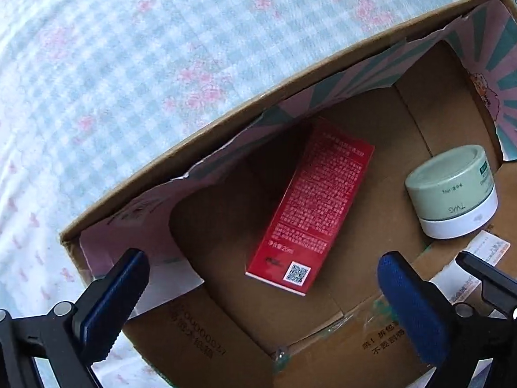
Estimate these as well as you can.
The estimate for the length of the red carton is 99 millimeters.
The photo places the red carton at a depth of 153 millimeters.
Measured point to point, the cardboard box @ [214, 339] and the red carton @ [290, 255] are 74 millimeters apart.
